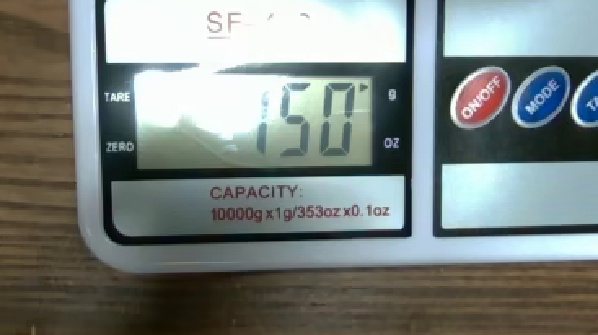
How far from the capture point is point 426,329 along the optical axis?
0.444ft

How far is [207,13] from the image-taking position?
0.376 feet

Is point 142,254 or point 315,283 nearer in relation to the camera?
point 142,254

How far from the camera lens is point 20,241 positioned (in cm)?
12.2

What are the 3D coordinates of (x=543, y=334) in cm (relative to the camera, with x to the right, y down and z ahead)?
(6.4, 4.4, 14.1)

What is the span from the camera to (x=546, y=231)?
12.8 cm

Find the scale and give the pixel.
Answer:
[256,208]

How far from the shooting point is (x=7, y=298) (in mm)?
119

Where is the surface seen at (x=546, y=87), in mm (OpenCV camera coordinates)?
(56, -18, 127)

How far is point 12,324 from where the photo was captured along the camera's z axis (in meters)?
0.12

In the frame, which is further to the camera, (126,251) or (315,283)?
(315,283)

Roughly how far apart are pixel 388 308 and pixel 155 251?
61 millimetres

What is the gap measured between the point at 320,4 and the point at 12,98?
0.08m

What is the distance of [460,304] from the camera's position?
138mm

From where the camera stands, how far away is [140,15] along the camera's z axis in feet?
0.37

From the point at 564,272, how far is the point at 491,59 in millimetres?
61

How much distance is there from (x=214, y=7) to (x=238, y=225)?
47 mm
